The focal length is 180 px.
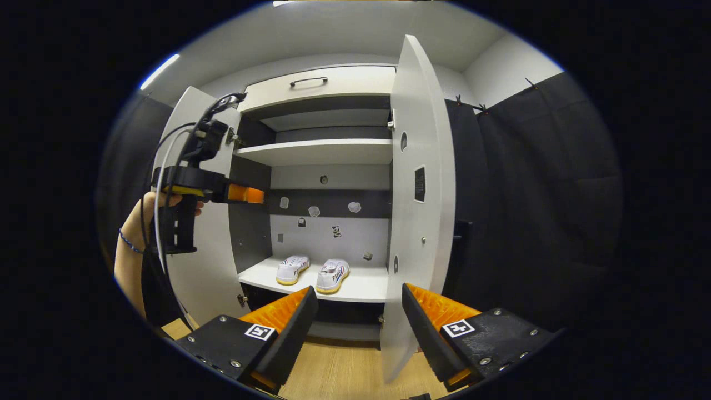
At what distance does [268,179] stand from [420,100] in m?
0.677

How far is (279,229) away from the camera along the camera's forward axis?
70.1 centimetres

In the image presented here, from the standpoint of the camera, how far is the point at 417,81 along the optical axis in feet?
0.520

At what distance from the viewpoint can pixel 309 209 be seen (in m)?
0.691

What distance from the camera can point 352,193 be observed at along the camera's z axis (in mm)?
680

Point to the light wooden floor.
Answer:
[338, 372]

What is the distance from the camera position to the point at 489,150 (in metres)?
0.803

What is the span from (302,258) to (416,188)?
568 mm

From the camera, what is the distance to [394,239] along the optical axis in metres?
0.367

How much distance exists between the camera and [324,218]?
2.263ft

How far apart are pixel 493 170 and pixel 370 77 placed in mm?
877

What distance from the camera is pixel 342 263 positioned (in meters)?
0.583

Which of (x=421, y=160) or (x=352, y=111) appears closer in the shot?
(x=421, y=160)

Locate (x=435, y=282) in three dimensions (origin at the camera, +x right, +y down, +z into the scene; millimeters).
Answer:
(72, 81, 135)

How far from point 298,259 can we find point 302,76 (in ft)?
2.406

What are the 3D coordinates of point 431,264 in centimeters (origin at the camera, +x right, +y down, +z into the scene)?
(6.8, 6.2, 14.3)

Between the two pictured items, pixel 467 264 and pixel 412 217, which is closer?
pixel 412 217
